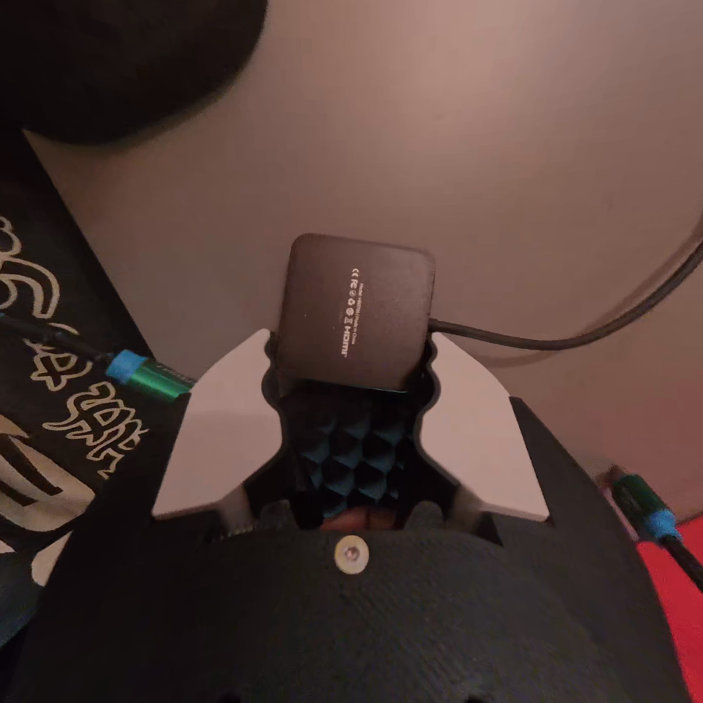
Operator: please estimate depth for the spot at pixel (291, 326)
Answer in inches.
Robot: 4.8 inches from the camera.
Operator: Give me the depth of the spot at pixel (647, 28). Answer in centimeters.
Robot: I'd say 11.8 centimeters.
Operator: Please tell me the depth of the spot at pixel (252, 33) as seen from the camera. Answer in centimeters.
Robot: Approximately 11.2 centimeters.
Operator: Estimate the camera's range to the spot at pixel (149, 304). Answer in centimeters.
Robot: Maybe 13.8 centimeters.
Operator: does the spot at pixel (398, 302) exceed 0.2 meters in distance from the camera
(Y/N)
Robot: N.
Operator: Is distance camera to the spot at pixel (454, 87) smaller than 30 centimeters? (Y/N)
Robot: Y.
